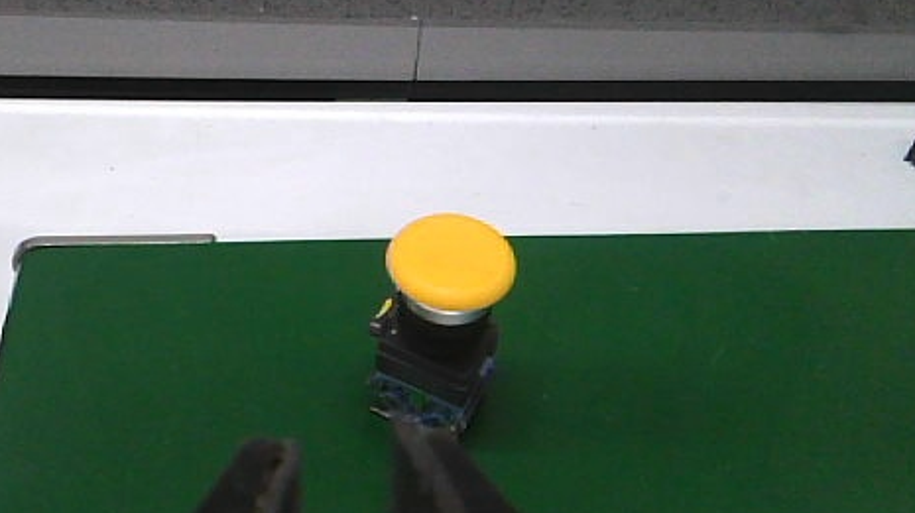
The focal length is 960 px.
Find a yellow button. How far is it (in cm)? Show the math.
Pixel: (449, 260)
Endpoints: (386, 261), (514, 261)
Span in the image = 514 - 386 = 128 px
True span: about 3.9 cm
Depth = focal length * true span / span in the image = 960 * 3.9 / 128 = 29.2 cm
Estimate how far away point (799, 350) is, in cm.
36.2
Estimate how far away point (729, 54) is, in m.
0.569
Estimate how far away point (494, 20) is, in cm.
53.7
